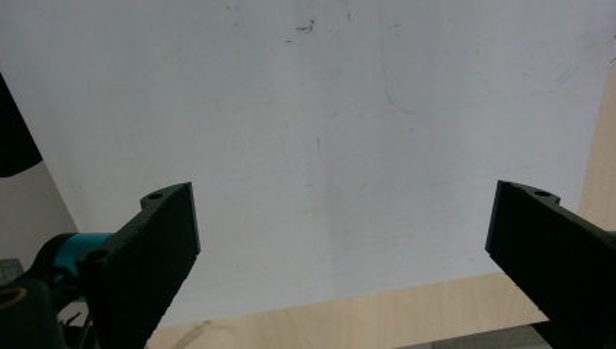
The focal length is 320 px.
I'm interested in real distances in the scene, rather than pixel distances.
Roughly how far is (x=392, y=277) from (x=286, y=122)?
0.210m

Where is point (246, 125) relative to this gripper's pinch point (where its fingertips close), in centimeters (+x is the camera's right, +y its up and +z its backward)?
(-6.2, 4.9, -16.4)

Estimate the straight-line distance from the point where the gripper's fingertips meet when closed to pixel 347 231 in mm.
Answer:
221

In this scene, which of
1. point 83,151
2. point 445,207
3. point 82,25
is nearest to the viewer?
point 82,25

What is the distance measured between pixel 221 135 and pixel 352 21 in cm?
14.5

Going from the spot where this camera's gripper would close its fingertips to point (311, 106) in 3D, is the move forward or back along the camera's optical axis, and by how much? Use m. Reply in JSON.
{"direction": "forward", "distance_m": 0.163}

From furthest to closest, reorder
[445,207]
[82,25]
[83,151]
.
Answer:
[445,207], [83,151], [82,25]

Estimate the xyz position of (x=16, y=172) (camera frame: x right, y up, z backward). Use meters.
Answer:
(-0.276, 0.002, -0.298)

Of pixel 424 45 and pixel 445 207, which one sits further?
pixel 445 207

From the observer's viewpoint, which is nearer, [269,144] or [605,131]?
[269,144]

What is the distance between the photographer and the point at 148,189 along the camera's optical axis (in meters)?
0.290

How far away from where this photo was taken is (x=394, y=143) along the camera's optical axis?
0.294 m

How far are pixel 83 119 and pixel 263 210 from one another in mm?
172

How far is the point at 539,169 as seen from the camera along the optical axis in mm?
319

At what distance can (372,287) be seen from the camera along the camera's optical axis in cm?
35.5

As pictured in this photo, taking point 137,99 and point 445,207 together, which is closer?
point 137,99

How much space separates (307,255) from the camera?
33.0 centimetres

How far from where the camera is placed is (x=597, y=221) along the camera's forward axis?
0.380 meters

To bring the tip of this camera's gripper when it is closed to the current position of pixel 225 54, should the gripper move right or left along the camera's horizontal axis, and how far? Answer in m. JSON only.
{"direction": "left", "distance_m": 0.075}

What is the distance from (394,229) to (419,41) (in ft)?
0.591

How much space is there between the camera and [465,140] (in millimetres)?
300

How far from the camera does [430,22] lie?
0.259 metres

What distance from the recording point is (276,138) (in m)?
0.283

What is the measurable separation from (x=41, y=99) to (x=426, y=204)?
35.6 centimetres

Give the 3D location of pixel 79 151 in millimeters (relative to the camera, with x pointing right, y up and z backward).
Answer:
(-198, 19, -272)

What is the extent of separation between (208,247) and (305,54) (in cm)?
20.6

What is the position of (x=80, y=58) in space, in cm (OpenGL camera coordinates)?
(-17.9, 9.1, -24.7)
